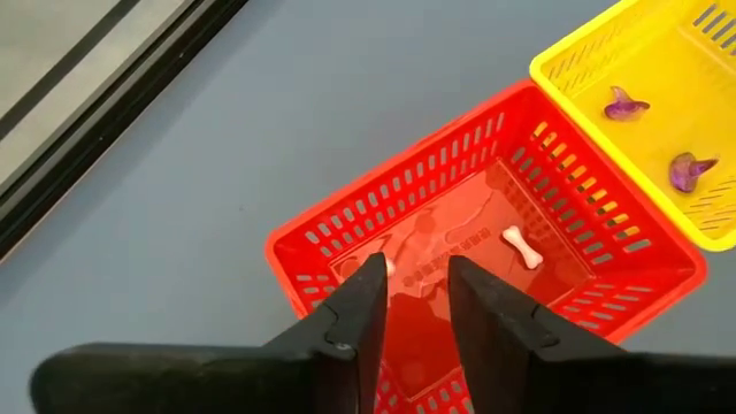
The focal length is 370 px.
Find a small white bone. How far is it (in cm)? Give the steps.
Pixel: (512, 234)
Opposite edges: (507, 229), (537, 265)
Size in the image = sqrt((537 - 507)^2 + (265 - 229)^2) = 47 px
Physical size: about 2.5 cm
Distance = focal length * physical size / size in the image = 370 * 2.5 / 47 = 19.7 cm
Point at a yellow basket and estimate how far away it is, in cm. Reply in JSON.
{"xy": [656, 47], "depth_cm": 23.3}
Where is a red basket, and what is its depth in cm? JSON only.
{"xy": [510, 168], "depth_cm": 22.0}
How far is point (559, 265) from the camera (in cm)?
20.4
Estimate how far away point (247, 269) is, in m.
0.22
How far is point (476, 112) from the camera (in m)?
0.17
